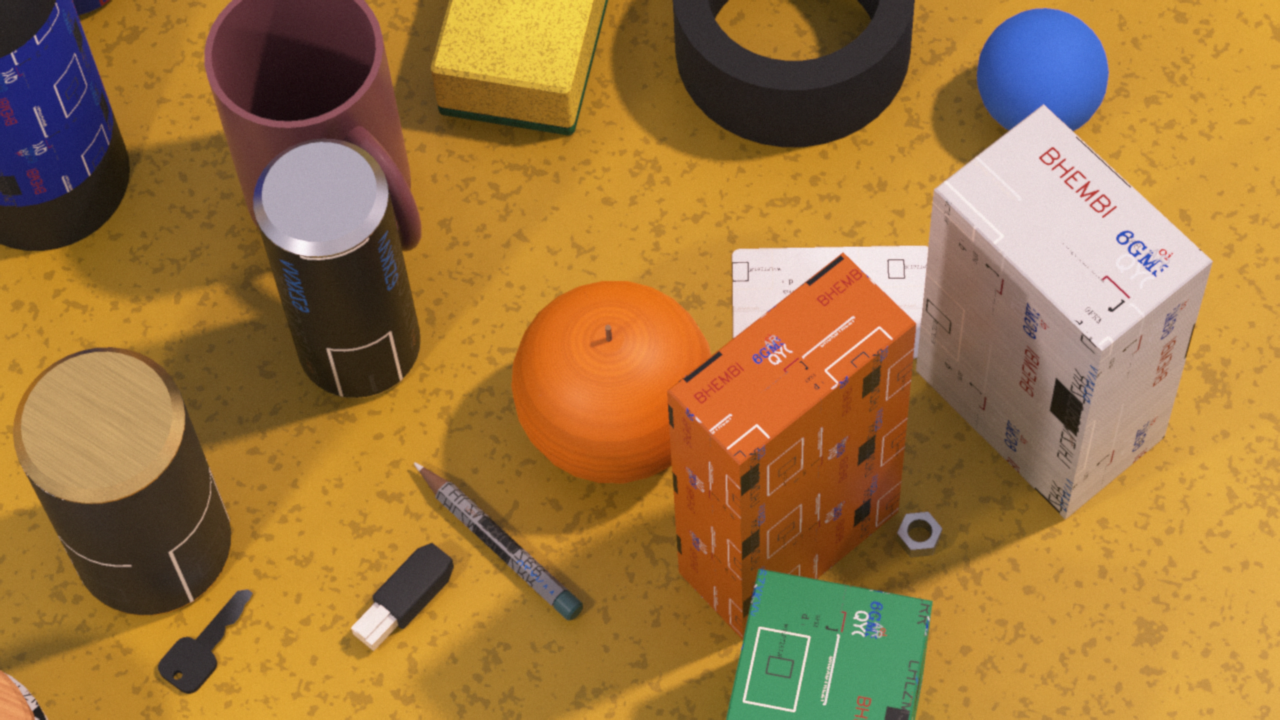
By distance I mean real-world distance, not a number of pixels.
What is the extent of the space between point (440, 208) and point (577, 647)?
0.709 ft

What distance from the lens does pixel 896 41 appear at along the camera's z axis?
1.31 metres

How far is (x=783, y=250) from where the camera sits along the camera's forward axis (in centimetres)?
132.1

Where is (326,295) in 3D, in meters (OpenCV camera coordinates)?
(-0.124, -0.026, 1.209)

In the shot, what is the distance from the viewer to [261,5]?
4.165 feet

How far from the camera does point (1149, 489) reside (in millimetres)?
1265

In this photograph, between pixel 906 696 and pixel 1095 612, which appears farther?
pixel 1095 612

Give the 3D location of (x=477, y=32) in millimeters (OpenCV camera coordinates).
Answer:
(-71, -143, 1332)

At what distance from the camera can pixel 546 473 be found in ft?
4.19

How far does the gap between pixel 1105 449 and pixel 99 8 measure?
1.657ft

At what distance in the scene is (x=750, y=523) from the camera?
44.97 inches

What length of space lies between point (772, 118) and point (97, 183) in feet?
0.96

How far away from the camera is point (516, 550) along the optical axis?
125.3 cm

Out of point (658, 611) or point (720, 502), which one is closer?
point (720, 502)

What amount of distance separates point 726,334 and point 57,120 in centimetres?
29.5

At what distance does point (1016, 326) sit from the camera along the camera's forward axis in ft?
3.85

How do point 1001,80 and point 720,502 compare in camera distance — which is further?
point 1001,80
